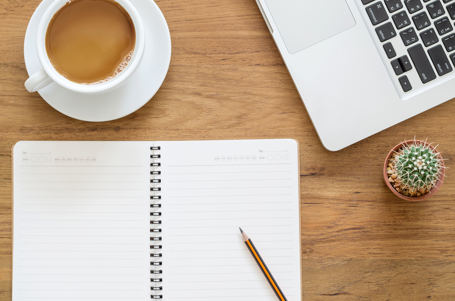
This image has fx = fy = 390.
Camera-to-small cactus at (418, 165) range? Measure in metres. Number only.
0.387
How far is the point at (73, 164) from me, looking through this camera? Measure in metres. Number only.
0.437
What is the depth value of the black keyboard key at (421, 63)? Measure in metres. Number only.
0.411
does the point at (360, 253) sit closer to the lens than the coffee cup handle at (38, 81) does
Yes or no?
No.
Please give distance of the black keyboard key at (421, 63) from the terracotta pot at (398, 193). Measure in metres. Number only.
0.142
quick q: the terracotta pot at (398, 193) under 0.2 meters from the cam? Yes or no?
No.
